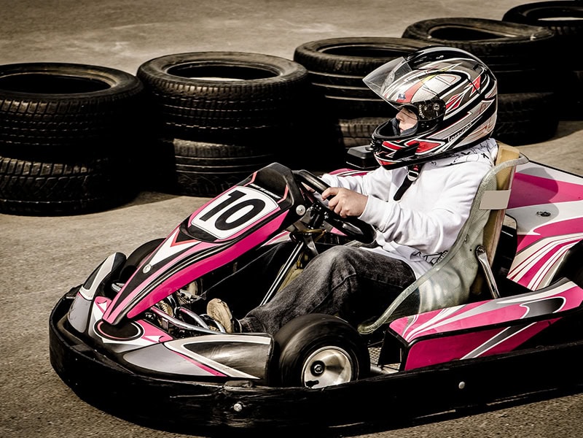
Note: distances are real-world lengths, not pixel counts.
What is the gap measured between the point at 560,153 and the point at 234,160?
2.38 metres

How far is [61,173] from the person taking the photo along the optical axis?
467cm

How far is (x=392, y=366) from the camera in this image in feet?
9.79

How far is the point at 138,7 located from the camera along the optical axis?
32.8ft

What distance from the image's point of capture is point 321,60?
5.53m

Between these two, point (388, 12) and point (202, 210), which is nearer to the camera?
point (202, 210)

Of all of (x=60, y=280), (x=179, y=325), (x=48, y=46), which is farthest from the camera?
(x=48, y=46)

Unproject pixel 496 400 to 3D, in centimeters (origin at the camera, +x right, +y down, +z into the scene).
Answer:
(68, 60, 297)

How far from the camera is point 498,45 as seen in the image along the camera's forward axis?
5875mm

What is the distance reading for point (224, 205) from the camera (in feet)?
10.2

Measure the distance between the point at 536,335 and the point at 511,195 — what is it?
71 cm

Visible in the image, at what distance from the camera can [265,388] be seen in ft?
8.65

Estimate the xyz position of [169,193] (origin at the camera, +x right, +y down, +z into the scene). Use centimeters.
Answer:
(-71, -15, 520)

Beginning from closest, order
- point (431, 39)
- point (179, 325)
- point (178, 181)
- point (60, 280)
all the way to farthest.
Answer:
point (179, 325) → point (60, 280) → point (178, 181) → point (431, 39)

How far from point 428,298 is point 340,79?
266 centimetres

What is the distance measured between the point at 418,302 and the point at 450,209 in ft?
1.15

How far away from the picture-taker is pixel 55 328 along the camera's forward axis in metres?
2.96

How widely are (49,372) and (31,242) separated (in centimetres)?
138

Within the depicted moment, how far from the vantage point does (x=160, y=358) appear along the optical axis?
2.71m

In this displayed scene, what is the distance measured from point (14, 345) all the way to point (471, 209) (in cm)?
175

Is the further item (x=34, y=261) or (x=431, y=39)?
(x=431, y=39)

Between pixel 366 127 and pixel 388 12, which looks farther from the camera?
pixel 388 12

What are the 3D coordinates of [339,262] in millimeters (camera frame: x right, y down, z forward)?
(160, 145, 3002)
